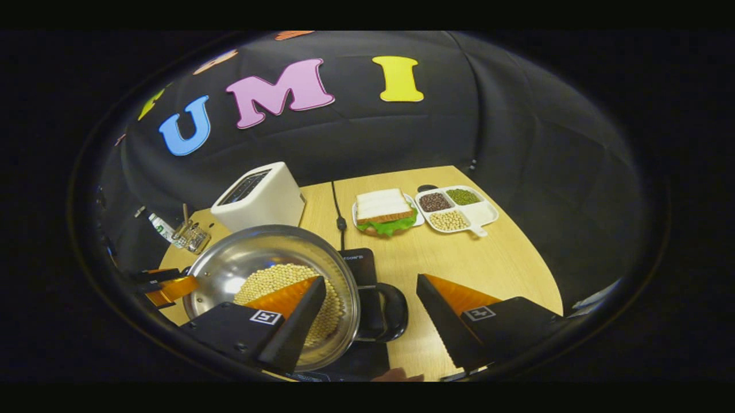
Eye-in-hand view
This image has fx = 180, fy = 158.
Input: Depth of the spot at (324, 257) from the viewer?
Output: 17.7 centimetres
Input: The spot at (492, 249) — depth?
Output: 24.9 centimetres
Input: Between the spot at (399, 109) and the spot at (335, 236), how far is it?
Output: 50.8 centimetres
Input: What's the camera's distance to the spot at (399, 109)?
Output: 46.3 centimetres
Input: Measure how far the spot at (491, 154) and the spot at (465, 129) are from each other.
Output: 17.3 centimetres
Input: For this photo, is the spot at (282, 325) or the spot at (491, 154) closer to the camera?
Output: the spot at (282, 325)
Input: How far off is the spot at (335, 236) from whoever took this picture?
Output: 33.4 centimetres
Input: How far from the camera would you say the spot at (465, 129) is?
Output: 52.6 centimetres
